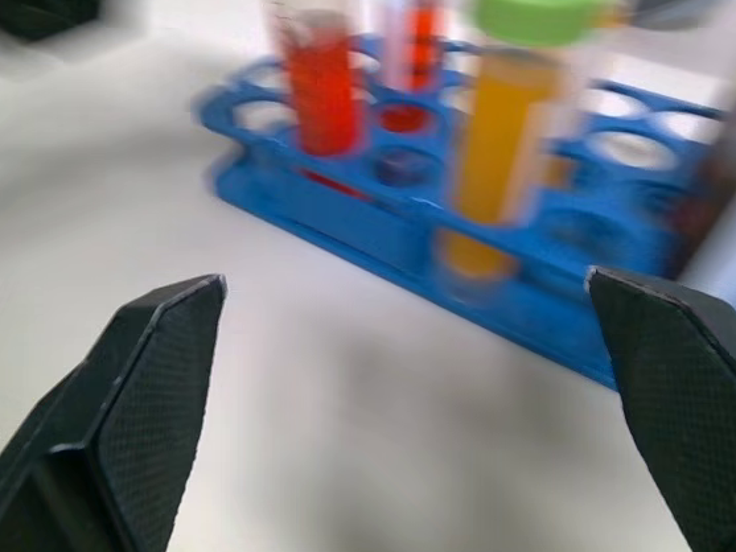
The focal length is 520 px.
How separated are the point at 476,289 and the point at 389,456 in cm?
7.5

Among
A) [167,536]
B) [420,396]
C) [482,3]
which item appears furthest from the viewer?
[420,396]

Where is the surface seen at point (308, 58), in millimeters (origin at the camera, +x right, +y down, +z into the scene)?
(-22, -79, 186)

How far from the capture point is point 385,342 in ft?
0.64

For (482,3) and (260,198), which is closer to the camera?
(482,3)

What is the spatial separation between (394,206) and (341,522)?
0.11 metres

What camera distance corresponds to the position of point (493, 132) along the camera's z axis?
164 millimetres

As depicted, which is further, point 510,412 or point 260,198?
point 260,198

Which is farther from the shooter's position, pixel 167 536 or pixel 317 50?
pixel 317 50

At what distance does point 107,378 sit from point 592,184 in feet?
0.60

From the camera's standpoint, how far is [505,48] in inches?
5.65

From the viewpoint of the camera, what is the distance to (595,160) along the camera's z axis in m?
0.20

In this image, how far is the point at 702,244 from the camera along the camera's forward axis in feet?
0.51

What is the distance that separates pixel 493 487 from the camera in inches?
6.17

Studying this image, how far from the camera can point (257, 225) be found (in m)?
0.24

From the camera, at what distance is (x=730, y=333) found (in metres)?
0.07

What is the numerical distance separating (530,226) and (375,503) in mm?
105

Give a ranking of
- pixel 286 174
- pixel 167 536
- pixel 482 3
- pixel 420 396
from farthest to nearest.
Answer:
pixel 286 174
pixel 420 396
pixel 482 3
pixel 167 536

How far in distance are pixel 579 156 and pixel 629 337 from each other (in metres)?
0.14

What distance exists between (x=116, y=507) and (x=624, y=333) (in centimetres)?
8.1

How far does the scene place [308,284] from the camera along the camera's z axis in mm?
214

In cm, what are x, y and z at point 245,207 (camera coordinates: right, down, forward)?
(-5.8, -3.2, 24.3)

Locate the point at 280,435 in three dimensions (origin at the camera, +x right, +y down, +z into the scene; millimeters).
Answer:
(-28, 51, 167)
